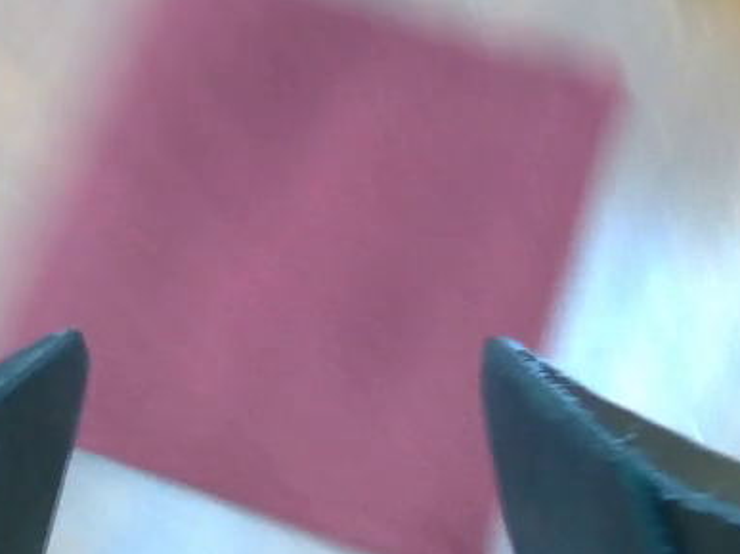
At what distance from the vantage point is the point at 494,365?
0.144 metres

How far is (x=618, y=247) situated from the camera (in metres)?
0.350

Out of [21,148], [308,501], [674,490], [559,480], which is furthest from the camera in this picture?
[21,148]

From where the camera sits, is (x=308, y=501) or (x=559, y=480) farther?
(x=308, y=501)

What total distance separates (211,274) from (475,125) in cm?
14.3

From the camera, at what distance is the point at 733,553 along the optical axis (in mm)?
65

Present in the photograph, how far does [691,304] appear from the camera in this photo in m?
0.347

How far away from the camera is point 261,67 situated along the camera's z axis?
1.180 feet

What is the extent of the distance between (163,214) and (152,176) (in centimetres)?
2.0

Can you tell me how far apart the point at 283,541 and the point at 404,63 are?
22.8cm

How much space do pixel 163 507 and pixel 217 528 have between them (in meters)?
0.025

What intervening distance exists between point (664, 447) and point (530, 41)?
0.307 metres

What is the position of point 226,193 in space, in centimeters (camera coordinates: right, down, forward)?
(-6.8, -4.0, 34.8)

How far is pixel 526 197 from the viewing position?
351 millimetres

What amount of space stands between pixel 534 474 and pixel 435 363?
0.219 meters

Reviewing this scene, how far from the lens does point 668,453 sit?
93 millimetres

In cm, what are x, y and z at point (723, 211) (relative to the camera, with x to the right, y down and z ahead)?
(16.4, -3.1, 35.4)

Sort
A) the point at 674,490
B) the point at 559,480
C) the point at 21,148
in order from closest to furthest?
the point at 674,490
the point at 559,480
the point at 21,148

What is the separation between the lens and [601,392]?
340 mm

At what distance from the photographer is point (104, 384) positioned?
0.332 m

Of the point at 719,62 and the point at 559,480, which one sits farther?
the point at 719,62

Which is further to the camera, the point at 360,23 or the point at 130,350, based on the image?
the point at 360,23

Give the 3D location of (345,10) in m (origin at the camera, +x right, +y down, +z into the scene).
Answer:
(-0.013, -0.134, 0.367)
